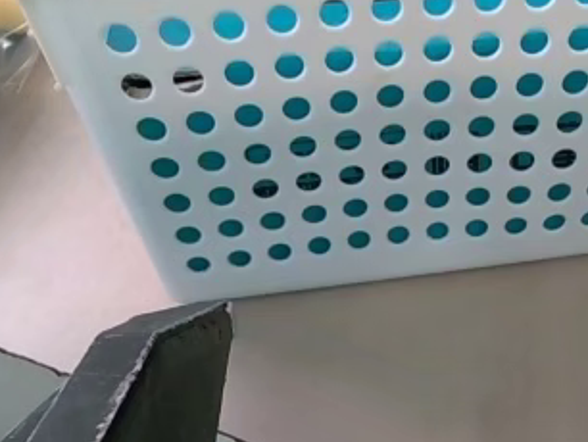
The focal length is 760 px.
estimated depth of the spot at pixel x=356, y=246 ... 26.9 cm
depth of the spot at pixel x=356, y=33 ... 21.3 cm
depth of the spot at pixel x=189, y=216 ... 25.6 cm
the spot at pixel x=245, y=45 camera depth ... 21.4 cm
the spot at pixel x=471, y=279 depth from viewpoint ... 27.9 cm
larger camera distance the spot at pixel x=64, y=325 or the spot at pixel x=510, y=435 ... the spot at pixel x=64, y=325
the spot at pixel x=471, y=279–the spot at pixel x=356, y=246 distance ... 4.7 cm
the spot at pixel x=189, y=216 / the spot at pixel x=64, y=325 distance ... 7.0 cm
